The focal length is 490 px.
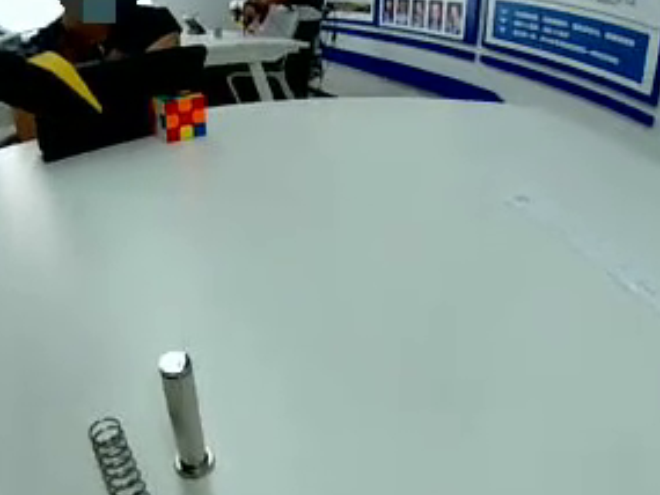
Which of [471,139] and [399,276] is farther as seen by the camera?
[471,139]

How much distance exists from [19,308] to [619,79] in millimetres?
2419

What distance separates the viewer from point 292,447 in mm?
196

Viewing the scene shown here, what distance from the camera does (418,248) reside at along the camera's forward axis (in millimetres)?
367

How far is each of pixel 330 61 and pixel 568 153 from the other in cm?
394.6

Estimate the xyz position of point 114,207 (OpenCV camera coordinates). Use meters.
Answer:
(-0.192, -0.043, 0.413)

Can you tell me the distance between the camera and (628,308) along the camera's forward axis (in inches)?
12.73

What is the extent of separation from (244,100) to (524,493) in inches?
92.20

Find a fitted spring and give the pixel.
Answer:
(123, 475)

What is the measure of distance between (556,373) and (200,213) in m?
0.297

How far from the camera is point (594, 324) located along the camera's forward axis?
0.982 ft

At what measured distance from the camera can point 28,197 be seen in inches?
17.41

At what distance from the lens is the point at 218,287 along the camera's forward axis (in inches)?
11.91

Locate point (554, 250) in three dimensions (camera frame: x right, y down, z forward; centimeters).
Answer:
(19.3, -0.5, 39.3)

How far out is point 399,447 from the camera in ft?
0.660

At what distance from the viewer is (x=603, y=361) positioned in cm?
26.5

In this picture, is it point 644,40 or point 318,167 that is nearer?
point 318,167
